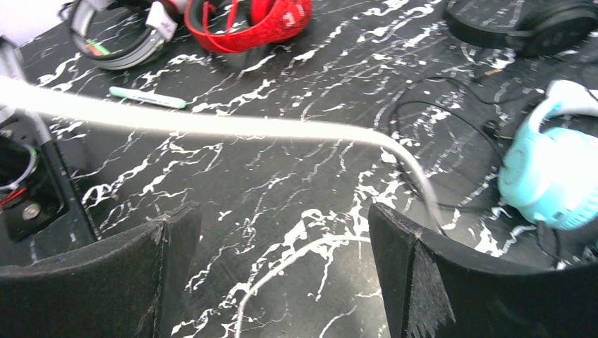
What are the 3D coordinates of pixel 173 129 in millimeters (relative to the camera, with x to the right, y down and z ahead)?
(-167, -57, 402)

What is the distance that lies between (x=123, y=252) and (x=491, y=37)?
0.441 metres

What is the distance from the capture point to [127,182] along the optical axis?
0.377 meters

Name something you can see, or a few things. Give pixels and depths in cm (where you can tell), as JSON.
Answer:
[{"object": "white cord", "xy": [211, 126]}, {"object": "red headphones", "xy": [247, 21], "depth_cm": 41.1}]

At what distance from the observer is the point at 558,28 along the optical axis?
1.073ft

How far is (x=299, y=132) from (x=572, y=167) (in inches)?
10.20

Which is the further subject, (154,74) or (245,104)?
(154,74)

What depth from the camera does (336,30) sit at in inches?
17.30

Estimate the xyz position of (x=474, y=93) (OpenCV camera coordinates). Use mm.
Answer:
(208, -94, 360)

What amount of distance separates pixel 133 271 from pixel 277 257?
0.772 ft

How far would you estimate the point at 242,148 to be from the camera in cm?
37.5

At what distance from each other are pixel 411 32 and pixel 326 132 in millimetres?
197

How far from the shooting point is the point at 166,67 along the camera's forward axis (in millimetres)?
455

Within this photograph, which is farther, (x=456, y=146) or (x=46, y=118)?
(x=46, y=118)

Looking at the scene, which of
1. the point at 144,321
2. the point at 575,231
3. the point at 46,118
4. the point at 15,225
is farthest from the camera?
the point at 46,118

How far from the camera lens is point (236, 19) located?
40.8 cm

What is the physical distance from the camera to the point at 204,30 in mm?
417

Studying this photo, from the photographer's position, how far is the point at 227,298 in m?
0.302
